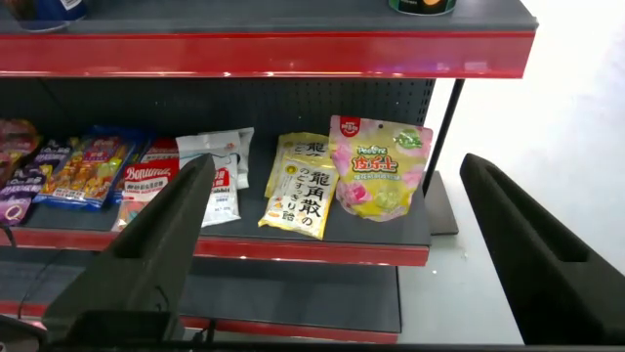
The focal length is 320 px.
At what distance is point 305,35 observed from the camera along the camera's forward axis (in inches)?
11.16

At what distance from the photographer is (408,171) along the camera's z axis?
54.7 centimetres

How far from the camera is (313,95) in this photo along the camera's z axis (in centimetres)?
71.2

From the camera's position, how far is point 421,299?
1.02 m

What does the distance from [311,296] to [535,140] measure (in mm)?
1252

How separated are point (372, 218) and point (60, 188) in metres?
0.68

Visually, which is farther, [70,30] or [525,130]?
[525,130]

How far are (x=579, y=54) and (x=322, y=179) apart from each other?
1.95m

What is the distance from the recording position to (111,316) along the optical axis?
0.206 ft

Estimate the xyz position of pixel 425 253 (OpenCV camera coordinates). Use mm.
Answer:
(212, 142, 602)

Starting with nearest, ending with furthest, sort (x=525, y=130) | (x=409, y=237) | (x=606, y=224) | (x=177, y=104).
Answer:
(x=409, y=237), (x=177, y=104), (x=606, y=224), (x=525, y=130)

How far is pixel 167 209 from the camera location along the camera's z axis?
9.3cm

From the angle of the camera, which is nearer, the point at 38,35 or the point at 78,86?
the point at 38,35

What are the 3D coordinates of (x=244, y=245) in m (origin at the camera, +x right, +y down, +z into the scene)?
(-0.133, 0.133, 0.630)

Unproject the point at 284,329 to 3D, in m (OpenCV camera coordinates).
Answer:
(-0.080, 0.439, 0.931)

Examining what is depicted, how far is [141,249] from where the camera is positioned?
0.266ft

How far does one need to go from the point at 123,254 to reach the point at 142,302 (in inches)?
0.55

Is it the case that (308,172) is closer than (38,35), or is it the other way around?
(38,35)

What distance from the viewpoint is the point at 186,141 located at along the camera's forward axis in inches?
28.31

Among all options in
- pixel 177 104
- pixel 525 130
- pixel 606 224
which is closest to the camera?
pixel 177 104

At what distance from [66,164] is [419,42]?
2.669ft

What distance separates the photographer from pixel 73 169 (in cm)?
72.7

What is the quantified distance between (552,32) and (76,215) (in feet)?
8.08
